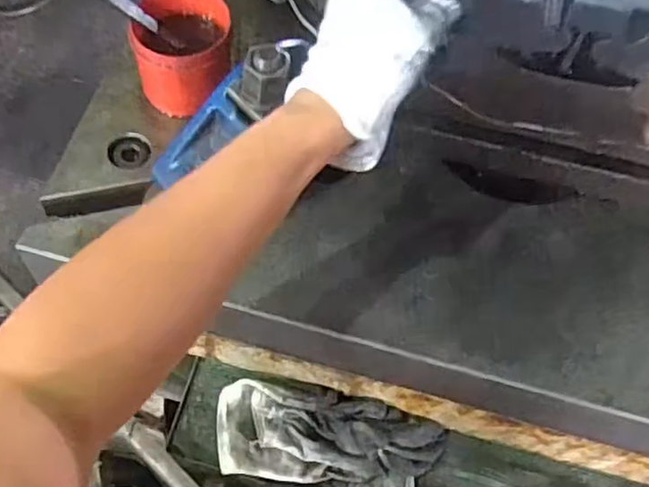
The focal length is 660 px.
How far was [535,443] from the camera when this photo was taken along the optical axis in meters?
0.554

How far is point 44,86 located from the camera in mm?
1706

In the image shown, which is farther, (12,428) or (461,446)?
(461,446)

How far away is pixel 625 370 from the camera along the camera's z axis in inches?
19.06

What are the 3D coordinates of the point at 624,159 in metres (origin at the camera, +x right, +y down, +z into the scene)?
(0.219, -0.061, 0.513)

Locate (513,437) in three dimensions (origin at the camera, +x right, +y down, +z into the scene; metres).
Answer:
(0.158, 0.164, 0.559)

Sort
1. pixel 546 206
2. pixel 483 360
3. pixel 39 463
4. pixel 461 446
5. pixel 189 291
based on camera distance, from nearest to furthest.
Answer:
pixel 39 463 → pixel 189 291 → pixel 483 360 → pixel 546 206 → pixel 461 446

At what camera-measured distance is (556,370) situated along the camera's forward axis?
19.03 inches

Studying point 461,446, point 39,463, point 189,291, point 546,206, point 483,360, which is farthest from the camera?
point 461,446

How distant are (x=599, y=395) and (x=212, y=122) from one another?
335mm

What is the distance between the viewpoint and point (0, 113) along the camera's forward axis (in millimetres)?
1649

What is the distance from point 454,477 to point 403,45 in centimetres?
39.2

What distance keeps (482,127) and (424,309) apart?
0.150m

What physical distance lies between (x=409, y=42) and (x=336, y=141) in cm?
5.7

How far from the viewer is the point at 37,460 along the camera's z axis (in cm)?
23.9

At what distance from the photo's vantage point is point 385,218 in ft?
1.669

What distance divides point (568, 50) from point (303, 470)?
1.225 ft

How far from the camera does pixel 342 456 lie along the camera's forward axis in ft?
1.773

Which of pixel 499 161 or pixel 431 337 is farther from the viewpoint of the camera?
pixel 499 161

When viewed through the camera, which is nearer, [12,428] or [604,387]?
[12,428]

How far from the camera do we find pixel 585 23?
451 millimetres

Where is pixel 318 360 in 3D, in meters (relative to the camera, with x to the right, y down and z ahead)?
(-0.005, 0.093, 0.516)

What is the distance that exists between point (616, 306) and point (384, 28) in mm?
298
